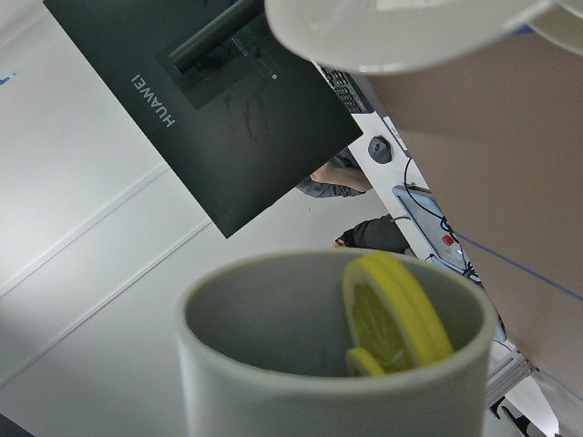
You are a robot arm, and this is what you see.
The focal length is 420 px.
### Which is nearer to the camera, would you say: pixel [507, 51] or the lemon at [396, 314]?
lemon at [396, 314]

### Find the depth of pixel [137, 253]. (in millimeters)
2553

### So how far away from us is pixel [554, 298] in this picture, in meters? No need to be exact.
0.64

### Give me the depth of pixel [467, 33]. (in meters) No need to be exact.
0.07

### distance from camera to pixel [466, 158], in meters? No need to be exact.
0.58

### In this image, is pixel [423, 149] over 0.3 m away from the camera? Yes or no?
yes

